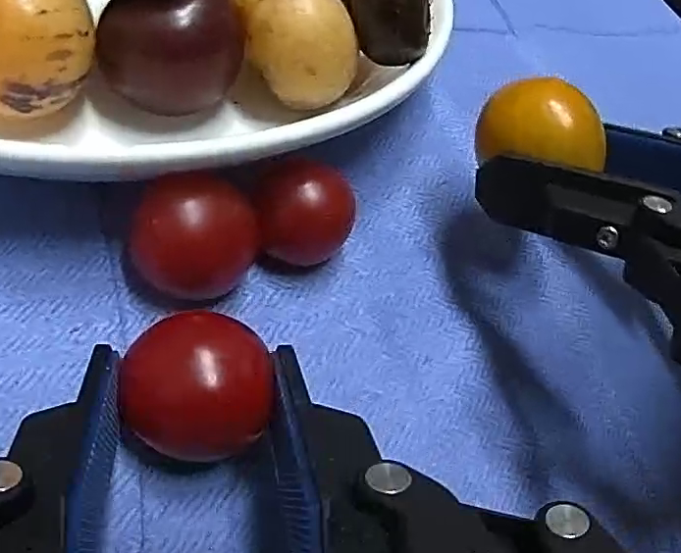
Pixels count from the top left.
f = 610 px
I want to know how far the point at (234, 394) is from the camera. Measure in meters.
That's 0.106 m.
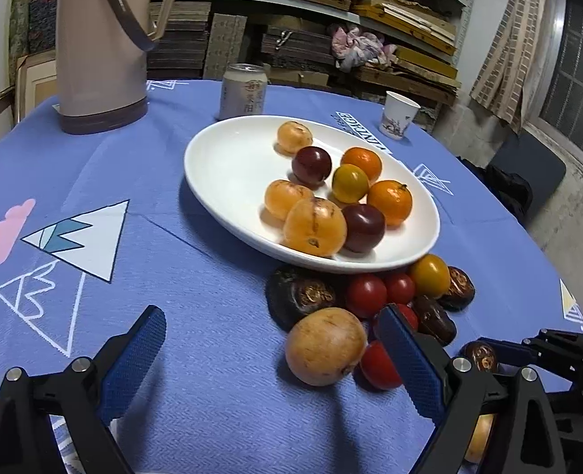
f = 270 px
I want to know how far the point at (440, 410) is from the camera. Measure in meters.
That's 0.060 m.
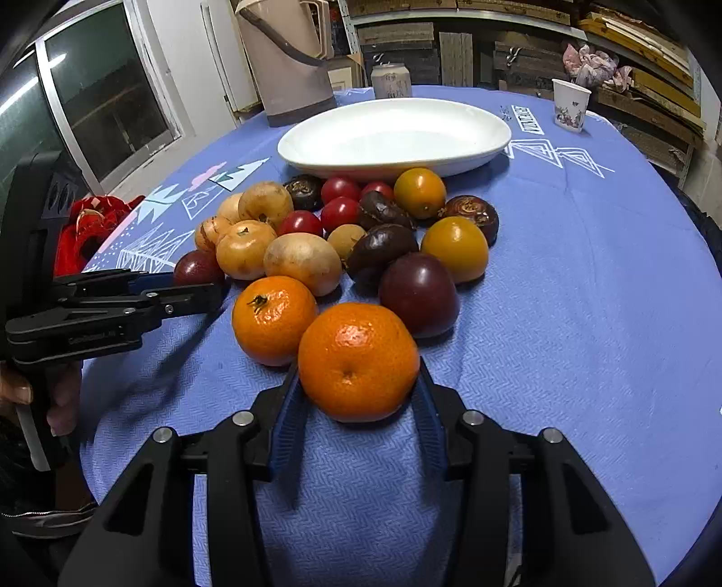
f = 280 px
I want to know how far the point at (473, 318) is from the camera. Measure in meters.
That's 0.137 m.
